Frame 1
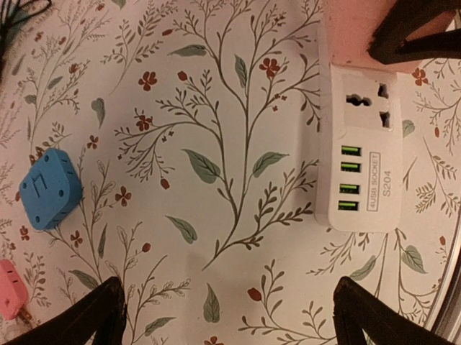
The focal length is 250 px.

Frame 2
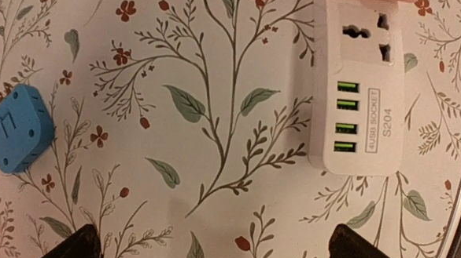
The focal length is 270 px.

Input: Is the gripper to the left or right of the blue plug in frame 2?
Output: right
